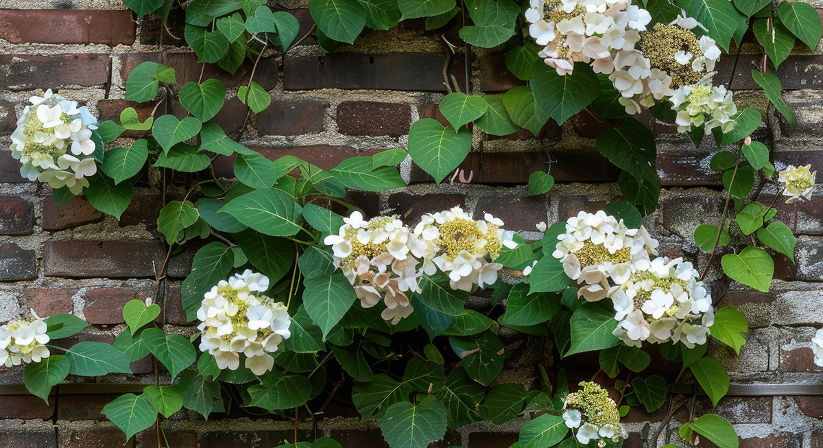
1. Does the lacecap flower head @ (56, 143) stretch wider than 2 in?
Yep
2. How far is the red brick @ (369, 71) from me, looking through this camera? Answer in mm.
Around 1146 mm.
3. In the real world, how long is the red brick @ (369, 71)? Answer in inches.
8.6 in, roughly.
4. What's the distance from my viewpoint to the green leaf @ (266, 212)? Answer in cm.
I'd estimate 100.3 cm.
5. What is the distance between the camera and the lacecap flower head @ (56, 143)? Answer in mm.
Roughly 1031 mm from the viewpoint.
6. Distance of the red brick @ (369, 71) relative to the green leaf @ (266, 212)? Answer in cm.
24.8 cm
